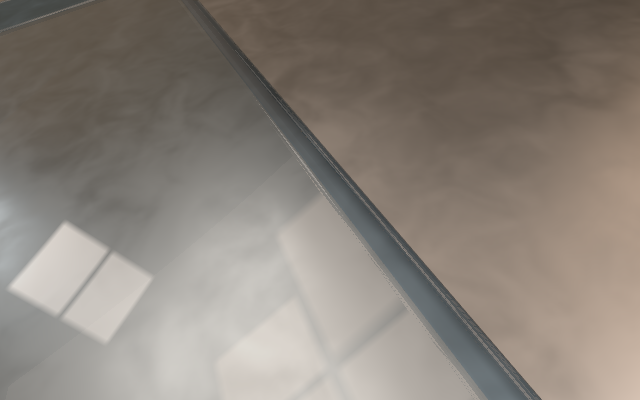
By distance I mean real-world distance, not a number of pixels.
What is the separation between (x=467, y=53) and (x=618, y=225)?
0.263 meters

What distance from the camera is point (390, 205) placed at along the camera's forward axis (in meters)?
0.334

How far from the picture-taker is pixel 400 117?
0.407 m

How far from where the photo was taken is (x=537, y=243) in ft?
0.950

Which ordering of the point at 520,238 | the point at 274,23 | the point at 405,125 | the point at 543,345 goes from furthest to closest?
1. the point at 274,23
2. the point at 405,125
3. the point at 520,238
4. the point at 543,345

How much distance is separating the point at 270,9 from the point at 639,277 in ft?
1.928

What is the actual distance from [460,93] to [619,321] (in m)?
0.257

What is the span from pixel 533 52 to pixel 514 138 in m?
0.151

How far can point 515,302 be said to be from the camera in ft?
0.865

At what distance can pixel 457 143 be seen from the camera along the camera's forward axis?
1.213 ft

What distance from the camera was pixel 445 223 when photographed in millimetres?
313

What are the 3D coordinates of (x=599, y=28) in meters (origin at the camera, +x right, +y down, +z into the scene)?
(0.322, -0.197, 0.457)

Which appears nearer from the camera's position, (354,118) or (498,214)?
(498,214)

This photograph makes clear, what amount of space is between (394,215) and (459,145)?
102mm

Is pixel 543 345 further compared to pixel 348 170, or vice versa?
pixel 348 170

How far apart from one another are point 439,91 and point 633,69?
191 mm

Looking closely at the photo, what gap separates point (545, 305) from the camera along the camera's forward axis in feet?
0.851

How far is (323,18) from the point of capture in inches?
22.88

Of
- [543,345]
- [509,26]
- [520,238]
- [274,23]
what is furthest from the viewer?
[274,23]

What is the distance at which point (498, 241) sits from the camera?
29.6 cm

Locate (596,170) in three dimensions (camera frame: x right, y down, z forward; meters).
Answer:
(0.226, -0.024, 0.325)

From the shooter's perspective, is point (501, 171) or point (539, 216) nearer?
point (539, 216)

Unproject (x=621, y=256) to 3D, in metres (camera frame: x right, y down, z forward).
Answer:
(0.208, 0.039, 0.273)
